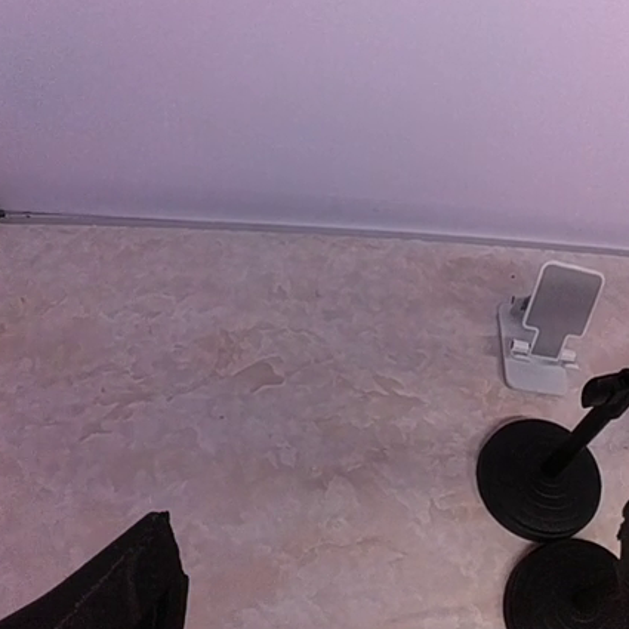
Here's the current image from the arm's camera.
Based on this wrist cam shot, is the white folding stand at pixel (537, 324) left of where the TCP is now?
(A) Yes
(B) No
B
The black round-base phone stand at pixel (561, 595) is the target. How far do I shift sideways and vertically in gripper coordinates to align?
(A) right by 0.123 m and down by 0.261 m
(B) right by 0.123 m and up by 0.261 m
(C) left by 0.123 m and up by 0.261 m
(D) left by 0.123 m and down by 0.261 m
A
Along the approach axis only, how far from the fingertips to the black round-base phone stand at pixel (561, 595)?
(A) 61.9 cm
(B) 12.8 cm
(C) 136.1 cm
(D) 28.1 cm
B
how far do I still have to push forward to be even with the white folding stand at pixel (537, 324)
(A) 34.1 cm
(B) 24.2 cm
A
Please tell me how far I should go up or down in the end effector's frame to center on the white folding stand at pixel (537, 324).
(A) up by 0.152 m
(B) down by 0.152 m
B
